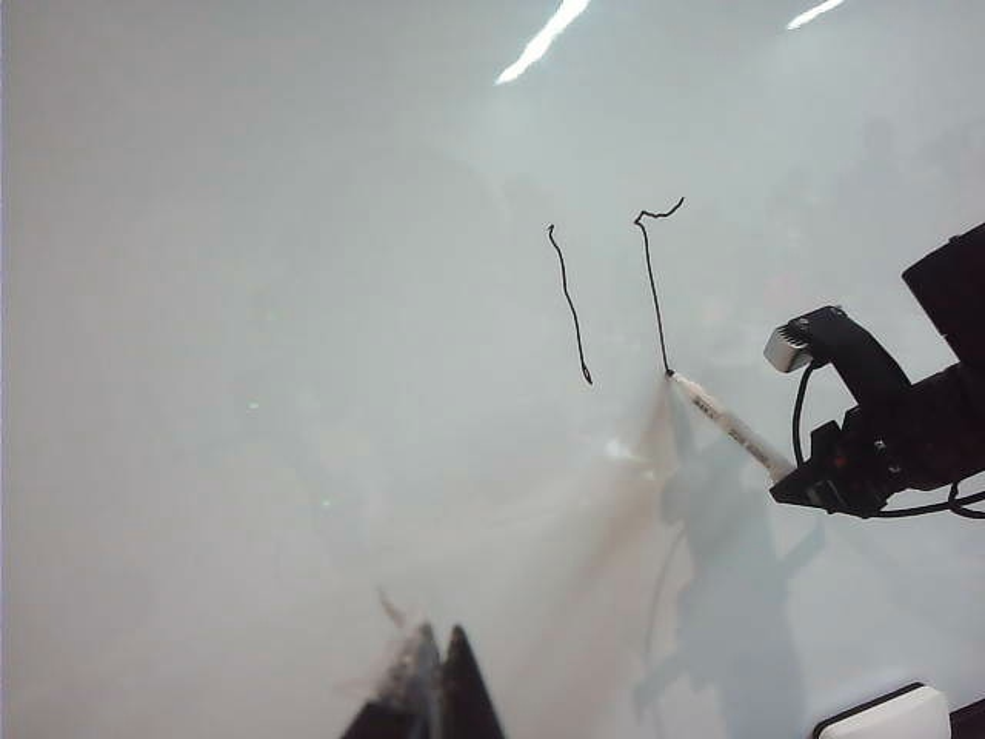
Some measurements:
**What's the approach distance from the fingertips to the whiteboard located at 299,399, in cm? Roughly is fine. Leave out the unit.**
37

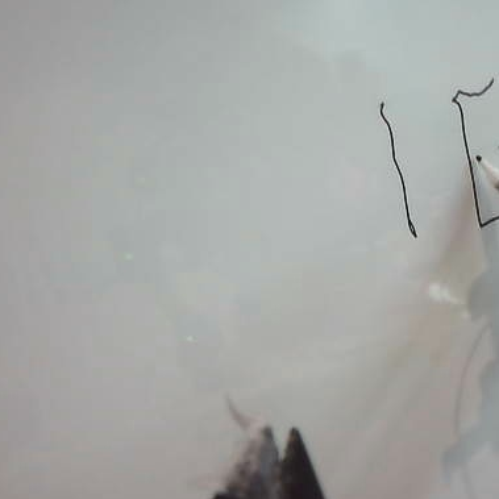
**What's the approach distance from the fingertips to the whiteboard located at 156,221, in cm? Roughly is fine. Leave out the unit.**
37

